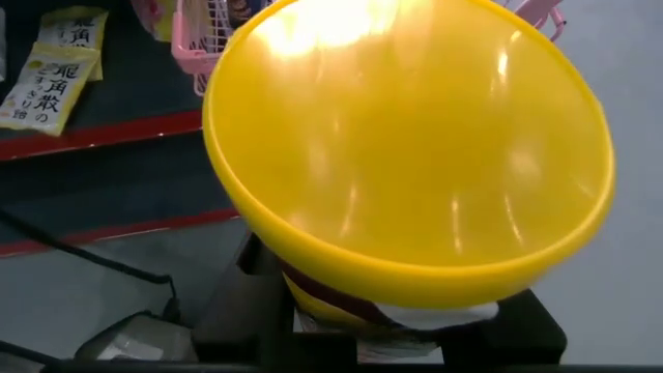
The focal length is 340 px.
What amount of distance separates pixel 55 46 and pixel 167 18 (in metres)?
0.233

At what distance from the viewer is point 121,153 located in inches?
40.51

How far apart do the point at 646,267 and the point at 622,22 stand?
1.064 metres

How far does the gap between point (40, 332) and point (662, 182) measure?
6.812ft

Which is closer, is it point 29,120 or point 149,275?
point 29,120

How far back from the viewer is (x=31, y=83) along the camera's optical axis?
624mm

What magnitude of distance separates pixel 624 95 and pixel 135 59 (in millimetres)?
1697

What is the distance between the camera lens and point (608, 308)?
1057 millimetres

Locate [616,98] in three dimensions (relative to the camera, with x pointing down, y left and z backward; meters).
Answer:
(-0.344, -1.138, -1.333)

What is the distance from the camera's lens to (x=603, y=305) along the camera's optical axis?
1.061 meters

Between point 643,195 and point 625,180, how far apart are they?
7.4cm

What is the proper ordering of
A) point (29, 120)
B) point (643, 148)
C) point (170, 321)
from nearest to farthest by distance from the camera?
point (29, 120)
point (170, 321)
point (643, 148)

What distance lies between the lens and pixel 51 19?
27.28 inches

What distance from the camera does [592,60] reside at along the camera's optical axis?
138.7 centimetres

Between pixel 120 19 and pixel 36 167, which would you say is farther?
pixel 36 167

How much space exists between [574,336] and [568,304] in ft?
0.303

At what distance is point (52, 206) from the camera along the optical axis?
0.978m

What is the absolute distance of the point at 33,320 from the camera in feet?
3.152

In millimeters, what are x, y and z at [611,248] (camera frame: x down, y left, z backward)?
(209, -946, -1128)

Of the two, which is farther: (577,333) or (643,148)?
(643,148)

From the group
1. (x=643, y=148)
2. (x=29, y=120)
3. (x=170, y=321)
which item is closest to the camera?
(x=29, y=120)

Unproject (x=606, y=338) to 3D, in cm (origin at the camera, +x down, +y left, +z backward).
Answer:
(46.3, -84.1, -102.3)

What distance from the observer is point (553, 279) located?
109.0cm
